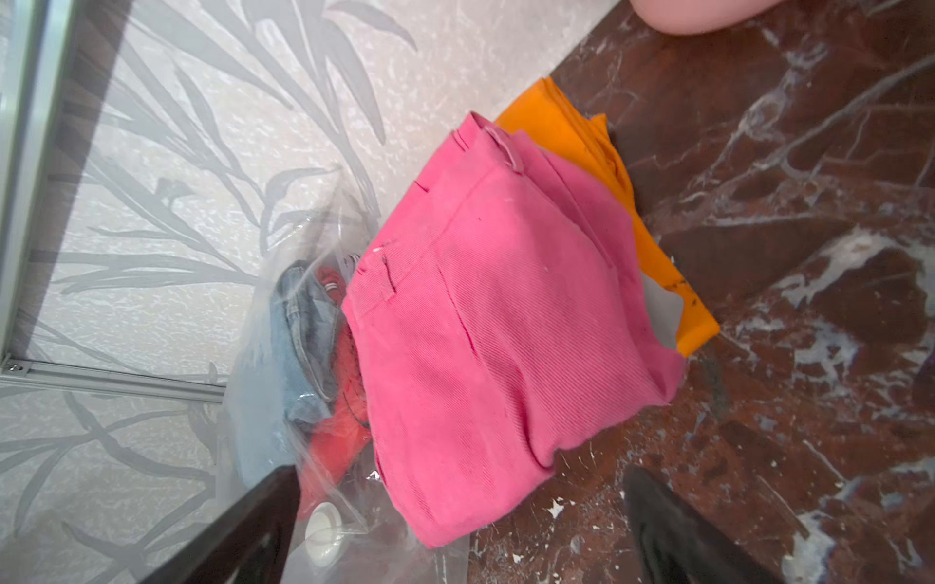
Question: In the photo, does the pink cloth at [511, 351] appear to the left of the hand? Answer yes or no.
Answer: No.

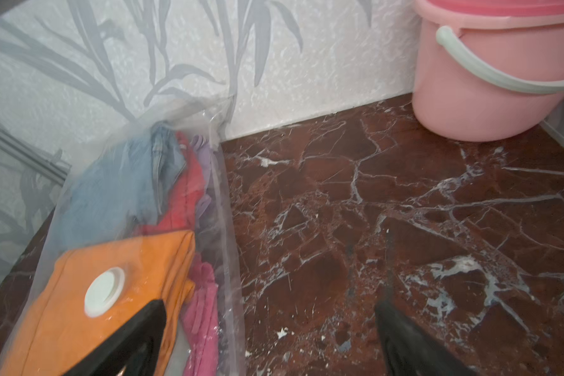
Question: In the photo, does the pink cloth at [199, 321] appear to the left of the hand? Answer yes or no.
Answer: Yes.

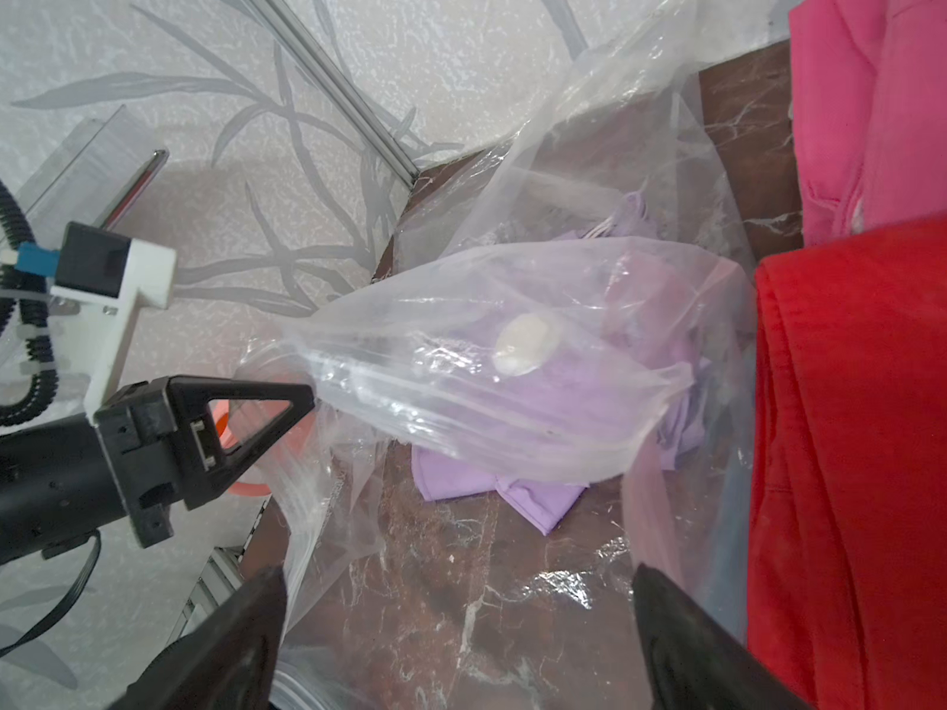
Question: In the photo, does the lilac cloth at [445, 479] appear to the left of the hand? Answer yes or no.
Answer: Yes.

